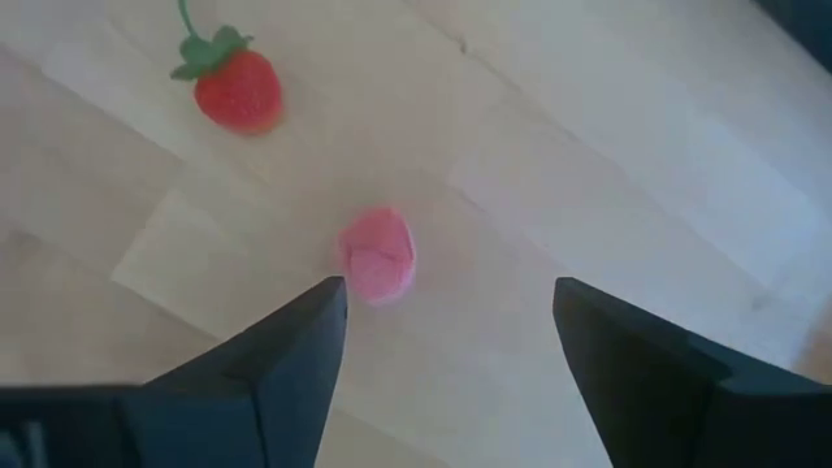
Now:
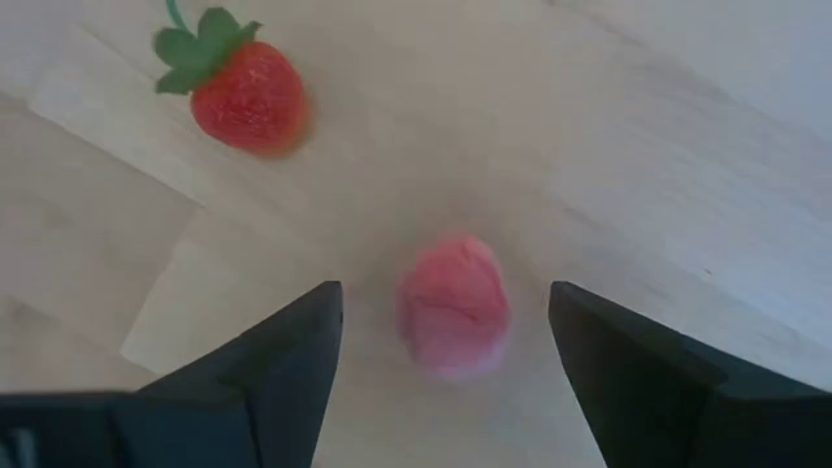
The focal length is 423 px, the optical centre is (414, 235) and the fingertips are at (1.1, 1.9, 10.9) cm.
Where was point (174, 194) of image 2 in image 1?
[167, 155]
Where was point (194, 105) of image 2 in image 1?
[197, 90]
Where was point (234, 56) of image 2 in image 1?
[233, 59]
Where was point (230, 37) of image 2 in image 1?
[233, 45]
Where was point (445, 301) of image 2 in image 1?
[372, 247]
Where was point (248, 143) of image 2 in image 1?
[234, 123]
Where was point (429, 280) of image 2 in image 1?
[360, 234]
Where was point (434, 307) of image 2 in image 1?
[364, 250]
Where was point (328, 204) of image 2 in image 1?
[289, 175]
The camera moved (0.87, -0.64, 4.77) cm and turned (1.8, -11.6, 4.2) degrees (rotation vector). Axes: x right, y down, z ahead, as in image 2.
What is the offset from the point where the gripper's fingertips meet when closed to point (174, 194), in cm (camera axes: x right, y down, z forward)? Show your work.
Same point in image 1: (167, 155)
Lens distortion: small
Corrected for the turn = (167, 155) rotated by (-1.8, 11.6, -4.2) degrees = (268, 189)
Disparity in x = 268 − 174 = 94 px
Pixels from centre = 268 − 414 = -146 px
Depth = (focal length × move right − pixels from centre × move ahead) / disparity = (423 × 0.87 − (-146) × 4.77) / 94 = (368.01 − (-696.42)) / 94 = 1064.43 / 94 = 11.3 cm
Right of the camera = (x − centre x) × depth / focal length = (174 − 414) × 11.3 / 423 = -6.4 cm
Down from the camera = (y − centre y) × depth / focal length = (194 − 235) × 11.3 / 423 = -1.1 cm
Offset = (right, down, depth) − fingertips = (-6.4, -1.1, 11.3) − (1.1, 1.9, 10.9) = (-7.5, -3.0, 0.4) cm
Between the fingers? no
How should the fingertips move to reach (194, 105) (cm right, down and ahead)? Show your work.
Same point in image 1: (197, 90)
Lens distortion: small
Corrected for the turn = (197, 90) rotated by (-1.8, 11.6, -4.2) degrees = (289, 127)
Disparity in x = 289 − 194 = 95 px
Pixels from centre = 289 − 414 = -125 px
Depth = (focal length × move right − pixels from centre × move ahead) / disparity = (423 × 0.87 − (-125) × 4.77) / 95 = (368.01 − (-596.25)) / 95 = 964.26 / 95 = 10.2 cm
Right of the camera = (x − centre x) × depth / focal length = (194 − 414) × 10.2 / 423 = -5.3 cm
Down from the camera = (y − centre y) × depth / focal length = (105 − 235) × 10.2 / 423 = -3.1 cm
Offset = (right, down, depth) − fingertips = (-5.3, -3.1, 10.2) − (1.1, 1.9, 10.9) = (-6.4, -5.0, -0.7) cm
Between the fingers? no
